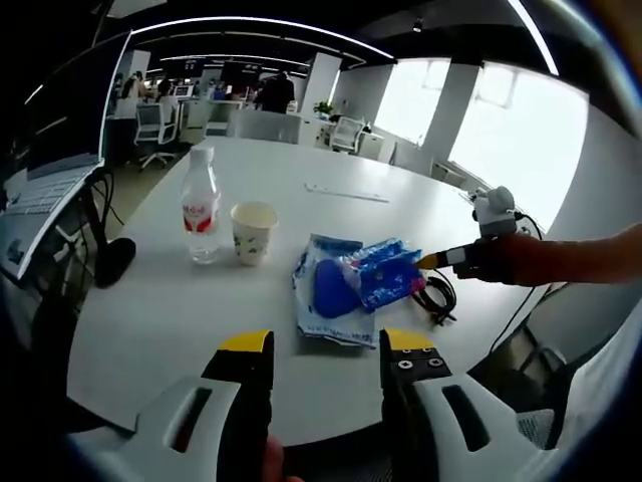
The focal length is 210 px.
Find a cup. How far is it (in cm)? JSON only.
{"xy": [253, 231], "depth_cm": 27.3}
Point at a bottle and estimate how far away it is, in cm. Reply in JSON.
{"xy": [202, 216], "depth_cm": 23.9}
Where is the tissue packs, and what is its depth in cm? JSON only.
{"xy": [351, 281], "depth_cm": 32.0}
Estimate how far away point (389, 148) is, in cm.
380.2
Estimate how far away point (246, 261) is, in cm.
31.0
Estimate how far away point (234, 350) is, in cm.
8.2
